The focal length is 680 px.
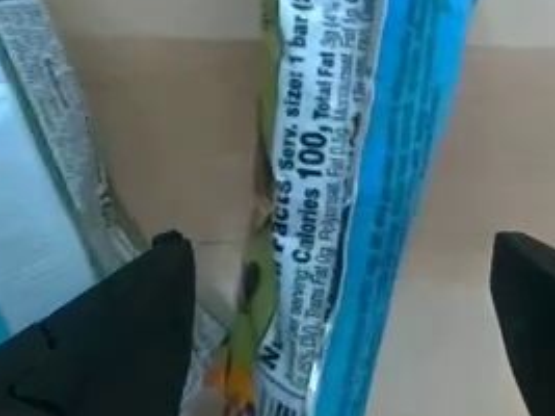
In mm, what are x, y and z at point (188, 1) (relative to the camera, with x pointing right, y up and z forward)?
(-15, 34, 109)

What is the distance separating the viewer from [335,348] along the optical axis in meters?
0.103

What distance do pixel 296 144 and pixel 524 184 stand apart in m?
0.047

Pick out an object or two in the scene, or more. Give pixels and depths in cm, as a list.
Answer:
- blue bar [350, 161]: 9.6 cm

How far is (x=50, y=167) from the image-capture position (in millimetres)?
97

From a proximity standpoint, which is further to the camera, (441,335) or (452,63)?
(441,335)

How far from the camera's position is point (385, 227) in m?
0.100

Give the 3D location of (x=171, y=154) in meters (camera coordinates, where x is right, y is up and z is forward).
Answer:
(-0.018, 0.009, 0.118)

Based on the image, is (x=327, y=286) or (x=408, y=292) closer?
(x=327, y=286)

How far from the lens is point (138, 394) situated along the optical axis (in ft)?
0.256

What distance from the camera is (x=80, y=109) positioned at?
0.106 meters

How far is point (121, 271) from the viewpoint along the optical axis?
0.294 feet

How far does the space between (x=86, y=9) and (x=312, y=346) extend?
0.214 ft

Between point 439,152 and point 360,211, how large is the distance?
2.6 centimetres

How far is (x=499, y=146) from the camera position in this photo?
0.381ft

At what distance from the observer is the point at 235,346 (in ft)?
0.368

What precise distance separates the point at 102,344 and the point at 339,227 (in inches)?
1.59
